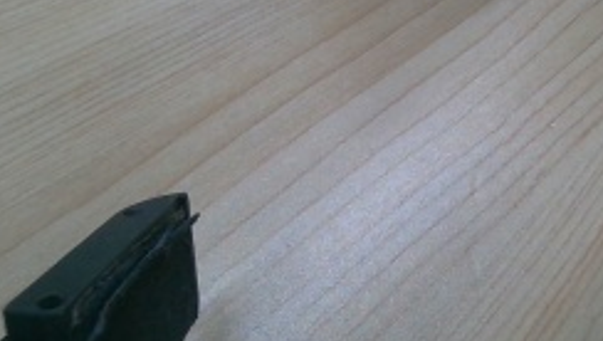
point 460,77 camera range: 16.4 cm
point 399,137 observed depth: 15.3 cm
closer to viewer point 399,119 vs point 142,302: Point 142,302
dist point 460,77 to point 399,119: 2.7 cm
